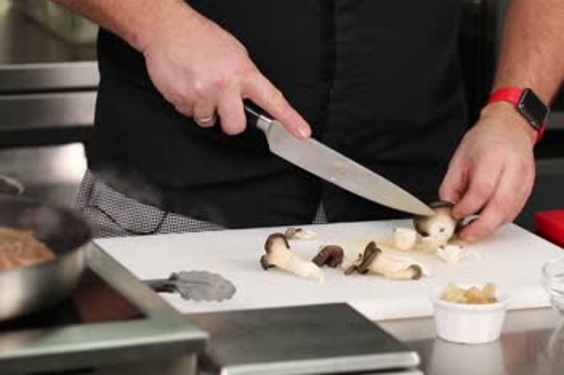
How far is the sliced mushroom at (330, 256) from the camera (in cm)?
169.0
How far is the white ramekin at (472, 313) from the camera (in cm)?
151.5
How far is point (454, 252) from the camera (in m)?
1.763
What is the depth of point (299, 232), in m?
1.809
